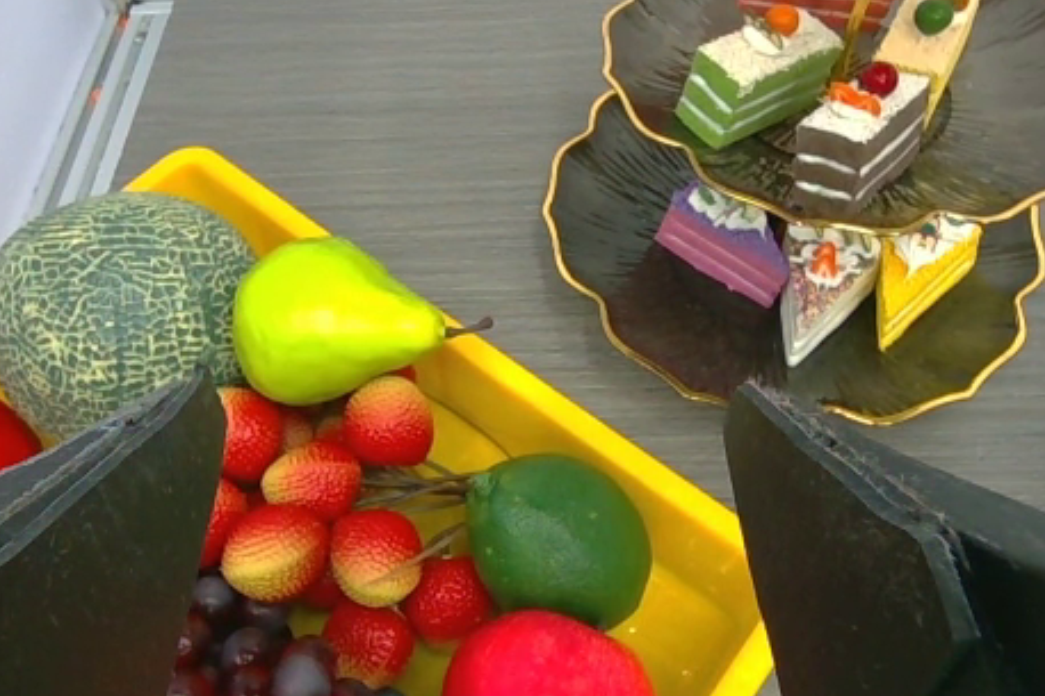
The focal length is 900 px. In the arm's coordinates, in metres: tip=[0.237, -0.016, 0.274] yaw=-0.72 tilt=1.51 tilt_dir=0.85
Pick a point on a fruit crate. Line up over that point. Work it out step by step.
Fruit crate: pixel (697, 635)
Spot straight below the gripper: (511, 678)
Offset right in the picture ≈ 0.076 m
Offset up in the picture ≈ 0.032 m
Picture right, in the arm's axes = (cos(yaw), sin(yaw)) = (cos(-0.72), sin(-0.72)) = (0.752, -0.659)
Picture up, in the arm's axes = (-sin(yaw), cos(yaw)) = (0.659, 0.752)
Move = offset right × picture right + offset up × picture up = 0.076 × (0.752, -0.659) + 0.032 × (0.659, 0.752) = (0.078, -0.026) m
New position = tip + move = (0.237, -0.016) + (0.078, -0.026) = (0.315, -0.042) m
Distance to move = √(0.078² + (-0.026)²) = 0.082 m
Lined up already (within 0.02 m)? 0.082 ≥ 0.02, so no
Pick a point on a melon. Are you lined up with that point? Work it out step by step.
Melon: pixel (110, 293)
Spot straight below the gripper: (511, 678)
Offset right in the picture ≈ -0.155 m
Offset up in the picture ≈ 0.136 m
Picture right, in the arm's axes = (cos(yaw), sin(yaw)) = (cos(-0.72), sin(-0.72)) = (0.752, -0.659)
Picture up, in the arm's axes = (-sin(yaw), cos(yaw)) = (0.659, 0.752)
Move = offset right × picture right + offset up × picture up = -0.155 × (0.752, -0.659) + 0.136 × (0.659, 0.752) = (-0.027, 0.204) m
New position = tip + move = (0.237, -0.016) + (-0.027, 0.204) = (0.210, 0.188) m
Distance to move = √((-0.027)² + 0.204²) = 0.206 m
Lined up (within 0.02 m)? 0.206 ≥ 0.02, so no
